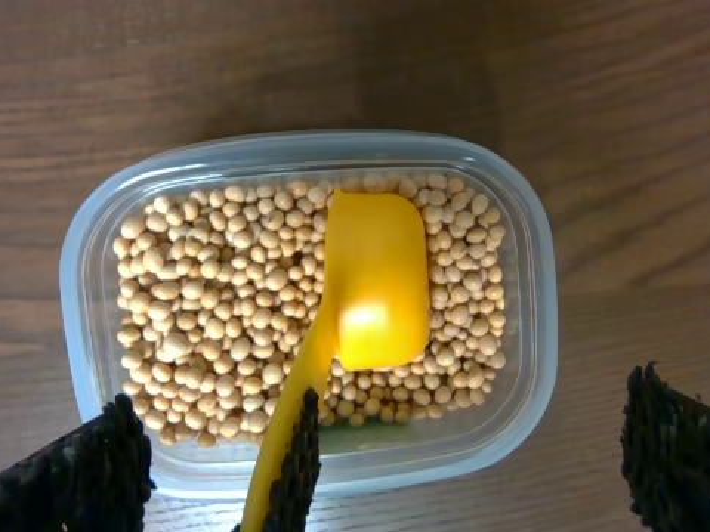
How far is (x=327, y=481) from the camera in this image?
16.5cm

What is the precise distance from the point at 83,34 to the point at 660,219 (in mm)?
277

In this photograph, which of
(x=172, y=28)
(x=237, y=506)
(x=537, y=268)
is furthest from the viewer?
(x=237, y=506)

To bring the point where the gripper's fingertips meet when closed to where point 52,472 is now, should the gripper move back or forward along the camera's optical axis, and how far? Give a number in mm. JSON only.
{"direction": "back", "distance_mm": 20}

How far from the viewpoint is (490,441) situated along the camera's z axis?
16.3 centimetres

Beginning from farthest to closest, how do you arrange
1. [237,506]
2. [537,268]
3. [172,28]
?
[237,506] → [172,28] → [537,268]

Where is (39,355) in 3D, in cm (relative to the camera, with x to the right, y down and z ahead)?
(-14.6, 4.1, 22.6)

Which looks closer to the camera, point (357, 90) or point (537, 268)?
point (537, 268)

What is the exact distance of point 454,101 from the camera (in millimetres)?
217

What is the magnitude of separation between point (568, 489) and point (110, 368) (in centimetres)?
22.0

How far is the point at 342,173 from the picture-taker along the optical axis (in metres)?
0.160

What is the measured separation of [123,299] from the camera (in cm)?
16.1

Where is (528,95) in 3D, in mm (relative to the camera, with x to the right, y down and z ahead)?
(80, -79, 217)

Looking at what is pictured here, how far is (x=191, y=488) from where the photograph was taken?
164 millimetres

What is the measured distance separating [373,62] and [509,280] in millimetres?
117

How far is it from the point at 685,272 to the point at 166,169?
236 mm

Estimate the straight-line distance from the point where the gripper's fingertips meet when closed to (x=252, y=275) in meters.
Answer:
0.087

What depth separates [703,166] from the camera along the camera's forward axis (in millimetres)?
222

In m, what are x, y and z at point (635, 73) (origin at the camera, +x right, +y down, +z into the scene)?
(0.130, -0.090, 0.217)

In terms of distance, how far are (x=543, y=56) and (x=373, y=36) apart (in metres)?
0.078

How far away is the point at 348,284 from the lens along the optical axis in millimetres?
150

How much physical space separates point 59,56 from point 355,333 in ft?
0.596

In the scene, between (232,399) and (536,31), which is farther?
(536,31)

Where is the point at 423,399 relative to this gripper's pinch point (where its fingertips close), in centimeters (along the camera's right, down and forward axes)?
(2.3, 1.5, 8.3)

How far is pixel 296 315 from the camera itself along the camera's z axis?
0.170 metres

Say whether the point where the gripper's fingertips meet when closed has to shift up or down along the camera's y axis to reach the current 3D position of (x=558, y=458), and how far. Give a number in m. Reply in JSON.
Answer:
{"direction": "down", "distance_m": 0.063}

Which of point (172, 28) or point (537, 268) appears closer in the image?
point (537, 268)
